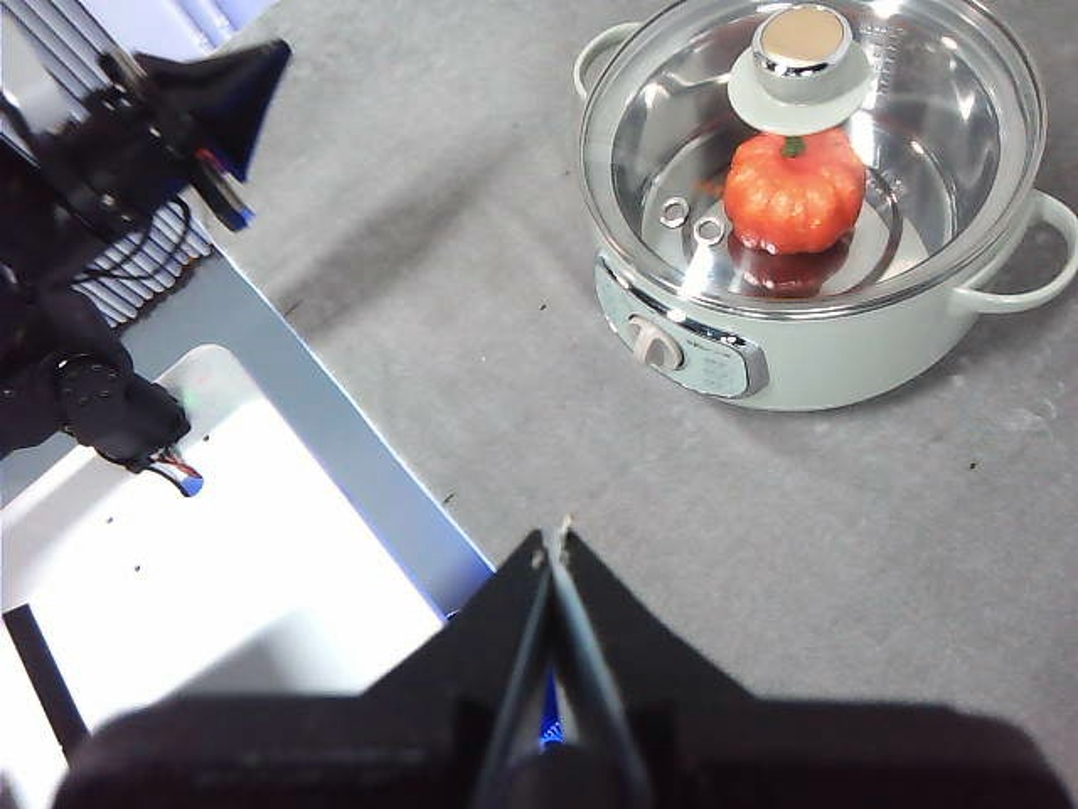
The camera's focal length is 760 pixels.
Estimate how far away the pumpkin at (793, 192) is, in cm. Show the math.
Real size: about 8.1 cm
Endpoints: (721, 196), (864, 189)
Size in pixels = sqrt((864 - 721)^2 + (196 - 189)^2) = 143 px
Depth = focal length * real size / size in pixels = 760 * 8.1 / 143 = 43.0 cm
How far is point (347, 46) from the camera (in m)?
0.737
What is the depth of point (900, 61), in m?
0.439
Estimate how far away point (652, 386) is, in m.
0.522
